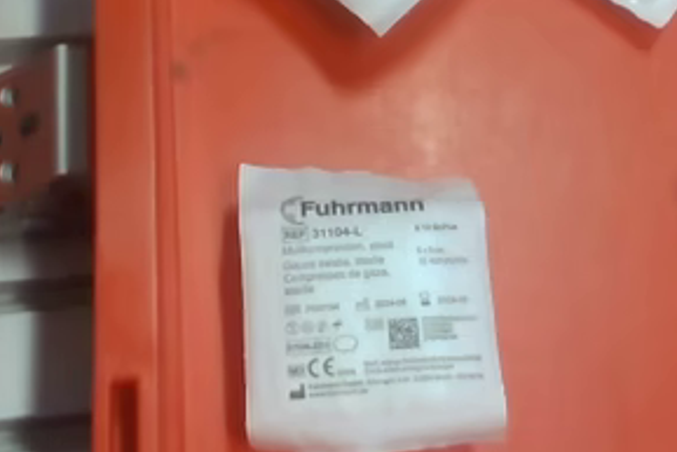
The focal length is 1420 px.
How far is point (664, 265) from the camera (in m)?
0.443
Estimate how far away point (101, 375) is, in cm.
33.5
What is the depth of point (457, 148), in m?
0.452
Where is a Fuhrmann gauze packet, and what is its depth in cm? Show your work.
Pixel: (371, 303)
Opposite edges: (244, 312), (492, 304)
Size in the image = √((492 − 244)² + (312 − 304)²) = 248 px
Actual size ≈ 6.9 cm
Depth = focal length × actual size / size in the image = 1420 × 6.9 / 248 = 39.5 cm
